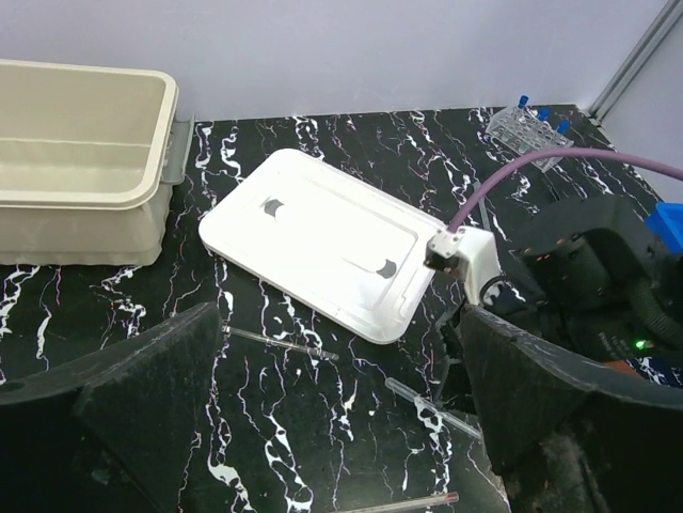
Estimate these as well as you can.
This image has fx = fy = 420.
Input: Confirm or deny: the white lid seen at (333, 241) is wider than 13 cm.
1: Yes 2: No
Output: 1
Input: depth from camera for the white lid seen at (333, 241)
1: 118.7 cm 2: 56.6 cm
Output: 2
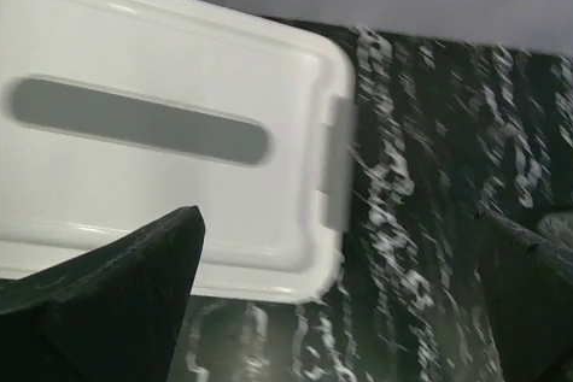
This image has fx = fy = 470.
Input: Confirm or deny: the grey oval inset is wider than 7 cm.
1: Yes 2: No
Output: 2
Input: depth from camera for the grey oval inset
1: 64.2 cm 2: 138.8 cm 3: 29.7 cm
Output: 3
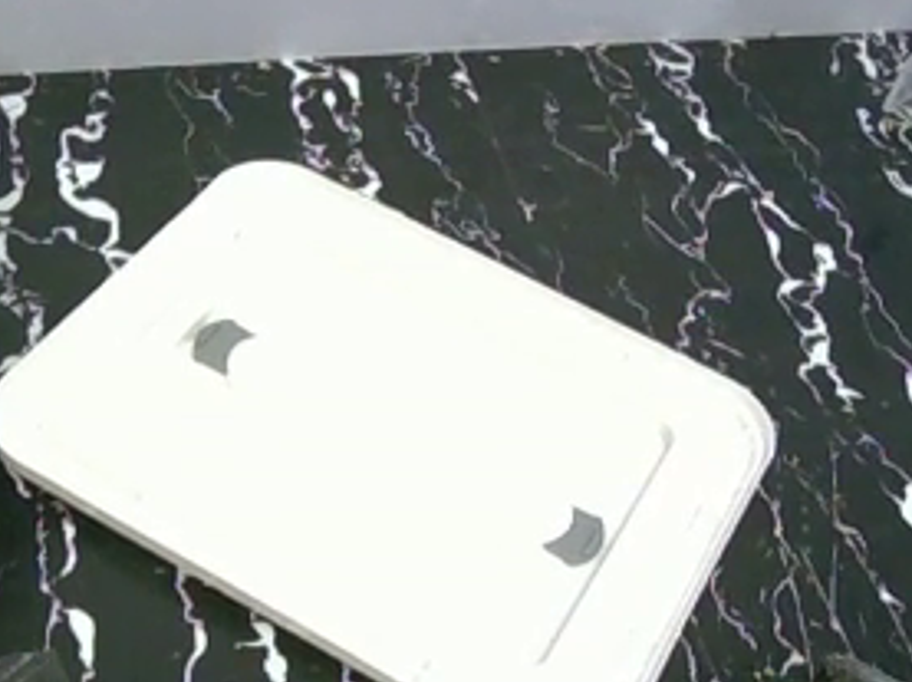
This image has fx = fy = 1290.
Input: depth from camera for the white lid seen at (360, 426)
1: 56.3 cm 2: 21.6 cm 3: 13.4 cm 4: 34.9 cm
Output: 1
